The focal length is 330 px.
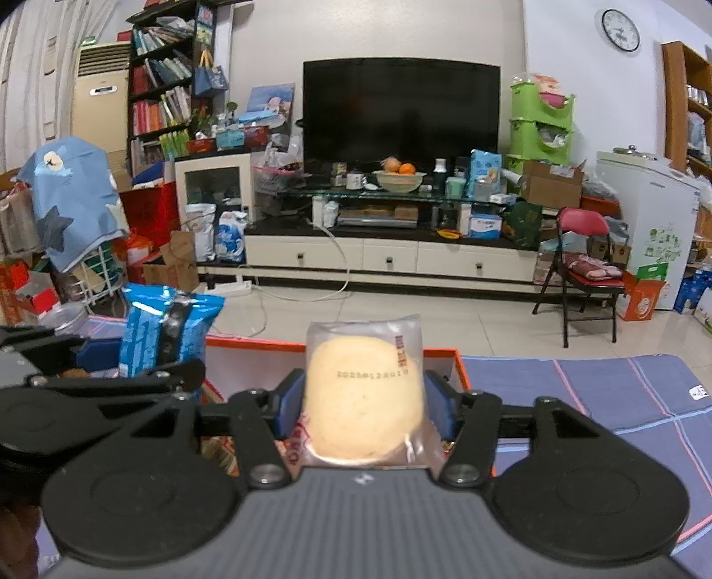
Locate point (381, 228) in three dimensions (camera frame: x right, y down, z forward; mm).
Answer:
(64, -313, 1515)

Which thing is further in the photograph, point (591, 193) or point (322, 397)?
point (591, 193)

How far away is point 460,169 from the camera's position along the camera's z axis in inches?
55.88

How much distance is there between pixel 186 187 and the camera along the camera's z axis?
1539 mm

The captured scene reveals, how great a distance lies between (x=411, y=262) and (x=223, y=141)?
1112 mm

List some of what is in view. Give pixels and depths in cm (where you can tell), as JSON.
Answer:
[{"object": "red folding chair", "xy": [584, 221], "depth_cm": 117.9}, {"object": "clear wrapper", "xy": [363, 397]}, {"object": "blue-purple checked cloth", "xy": [601, 392], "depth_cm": 35.4}]

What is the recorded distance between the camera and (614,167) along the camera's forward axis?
54.17 inches

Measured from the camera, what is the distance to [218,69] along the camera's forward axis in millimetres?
1572

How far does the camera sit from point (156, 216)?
4.943 ft

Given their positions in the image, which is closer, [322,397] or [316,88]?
[322,397]

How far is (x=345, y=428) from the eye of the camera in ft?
0.391

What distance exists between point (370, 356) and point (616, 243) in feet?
5.544

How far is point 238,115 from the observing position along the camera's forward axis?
70.98 inches

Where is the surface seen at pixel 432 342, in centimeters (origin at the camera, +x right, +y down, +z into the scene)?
(24.1, 17.1, 120.8)

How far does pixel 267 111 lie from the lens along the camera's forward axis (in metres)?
1.698

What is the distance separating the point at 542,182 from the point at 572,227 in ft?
1.008

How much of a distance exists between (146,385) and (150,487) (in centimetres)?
8.7

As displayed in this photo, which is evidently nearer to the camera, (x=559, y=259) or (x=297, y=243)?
(x=559, y=259)
